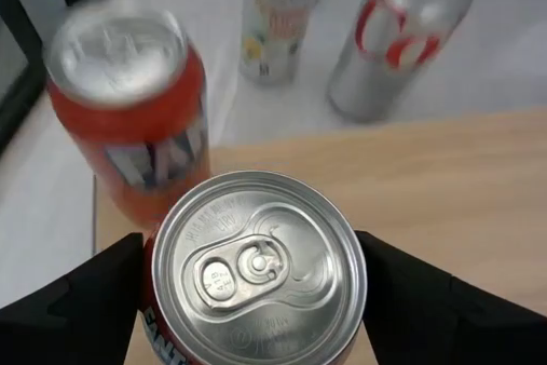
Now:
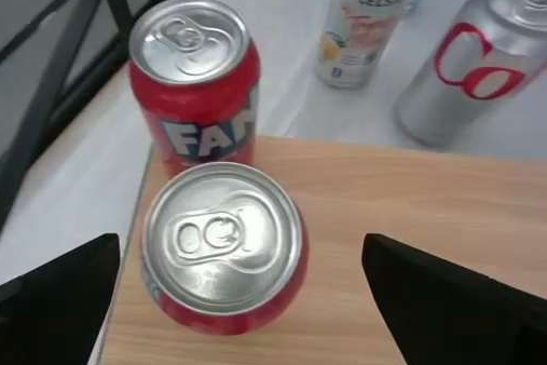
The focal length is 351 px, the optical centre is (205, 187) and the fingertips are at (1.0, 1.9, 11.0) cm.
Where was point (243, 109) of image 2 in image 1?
[196, 118]
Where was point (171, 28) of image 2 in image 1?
[94, 43]
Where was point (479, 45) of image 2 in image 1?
[394, 18]
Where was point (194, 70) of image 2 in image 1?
[132, 85]
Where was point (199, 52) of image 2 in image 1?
[132, 64]
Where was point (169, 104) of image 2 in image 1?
[110, 127]
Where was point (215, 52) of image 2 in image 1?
[150, 61]
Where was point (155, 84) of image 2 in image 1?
[89, 108]
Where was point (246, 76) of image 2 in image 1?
[193, 81]
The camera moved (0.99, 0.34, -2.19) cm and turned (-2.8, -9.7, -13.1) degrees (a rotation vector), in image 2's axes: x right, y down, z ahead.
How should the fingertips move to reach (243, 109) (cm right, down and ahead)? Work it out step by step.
Match in image 1: (196, 118)
Lens distortion: small
With the camera's turn undone = (196, 118) rotated by (2.8, 9.7, 13.1) degrees = (274, 106)
Shift in x = 274 - 243 = 31 px
Pixels from centre = 274 - 205 = 69 px
Depth = (focal length × move right - pixels from centre × move ahead) / shift = (351 × 0.99 - 69 × (-2.19)) / 31 = (347.49 - (-151.11)) / 31 = 498.6 / 31 = 16.1 cm
Right of the camera = (x - centre x) × depth / focal length = (243 - 205) × 16.1 / 351 = 1.7 cm
Down from the camera = (y - centre y) × depth / focal length = (109 - 187) × 16.1 / 351 = -3.6 cm
Offset = (right, down, depth) - fingertips = (1.7, -3.6, 16.1) - (1.0, 1.9, 11.0) = (0.7, -5.5, 5.1) cm
Between the fingers? no
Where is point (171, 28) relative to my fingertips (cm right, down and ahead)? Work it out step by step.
Match in image 1: (94, 43)
Lens distortion: small
With the camera's turn undone = (94, 43) rotated by (2.8, 9.7, 13.1) degrees = (191, 13)
Shift in x = 191 - 171 = 20 px
Pixels from centre = 191 - 205 = -14 px
Depth = (focal length × move right - pixels from centre × move ahead) / shift = (351 × 0.99 - (-14) × (-2.19)) / 20 = (347.49 - 30.66) / 20 = 316.83 / 20 = 15.8 cm
Right of the camera = (x - centre x) × depth / focal length = (171 - 205) × 15.8 / 351 = -1.5 cm
Down from the camera = (y - centre y) × depth / focal length = (28 - 187) × 15.8 / 351 = -7.2 cm
Offset = (right, down, depth) - fingertips = (-1.5, -7.2, 15.8) - (1.0, 1.9, 11.0) = (-2.5, -9.1, 4.8) cm
Between the fingers? no
